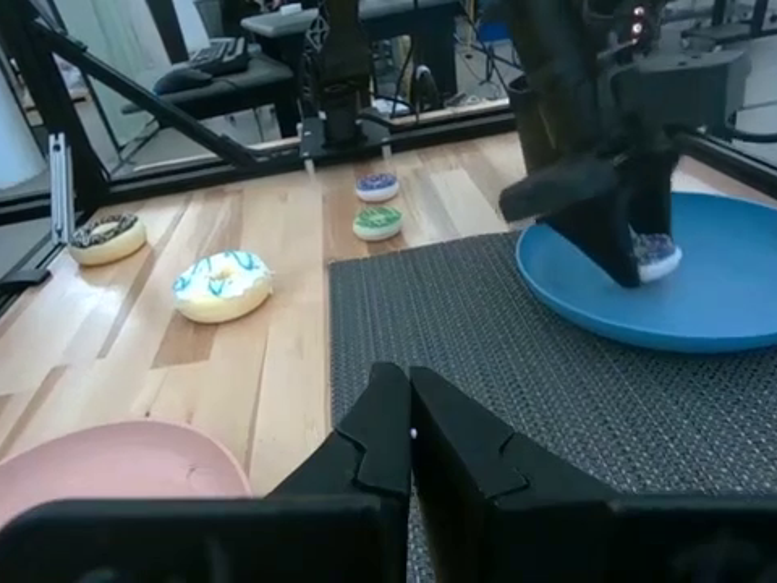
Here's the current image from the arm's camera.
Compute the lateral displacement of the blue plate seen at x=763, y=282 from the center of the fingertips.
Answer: Seen from the wrist camera, the blue plate seen at x=763, y=282 is offset from the fingertips by 26.5 centimetres right.
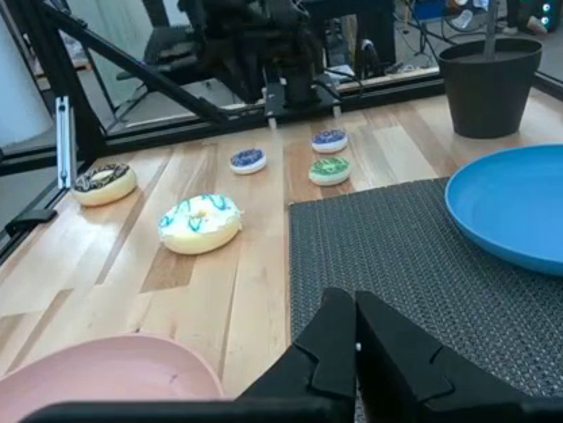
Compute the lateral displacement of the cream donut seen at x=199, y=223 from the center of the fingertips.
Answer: Seen from the wrist camera, the cream donut seen at x=199, y=223 is offset from the fingertips by 11.7 centimetres left.
